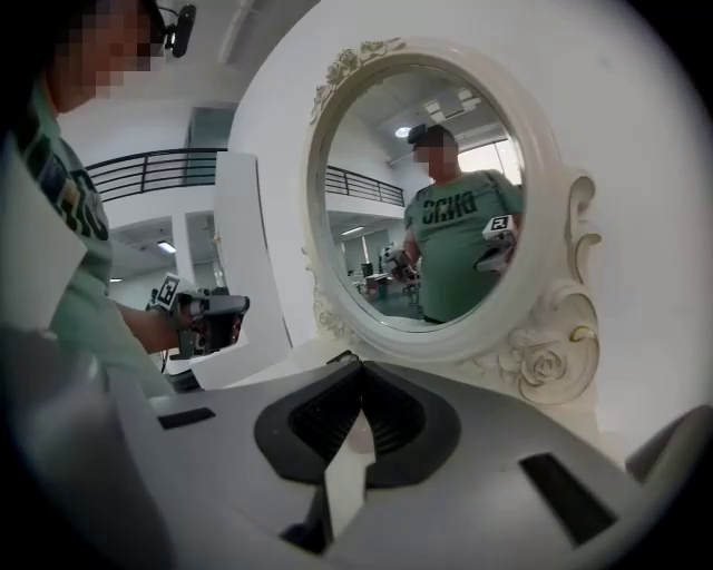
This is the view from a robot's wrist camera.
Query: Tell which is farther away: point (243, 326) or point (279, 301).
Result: point (279, 301)
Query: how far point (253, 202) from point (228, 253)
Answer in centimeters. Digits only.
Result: 35.4
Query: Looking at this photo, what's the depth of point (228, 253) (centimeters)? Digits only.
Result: 79.7
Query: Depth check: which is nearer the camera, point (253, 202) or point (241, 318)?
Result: point (241, 318)
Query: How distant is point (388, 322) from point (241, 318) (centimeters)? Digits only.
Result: 30.6
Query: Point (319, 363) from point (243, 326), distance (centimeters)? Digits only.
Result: 68.4
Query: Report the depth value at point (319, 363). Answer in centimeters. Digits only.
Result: 42.8
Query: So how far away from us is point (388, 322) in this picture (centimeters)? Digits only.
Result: 37.0
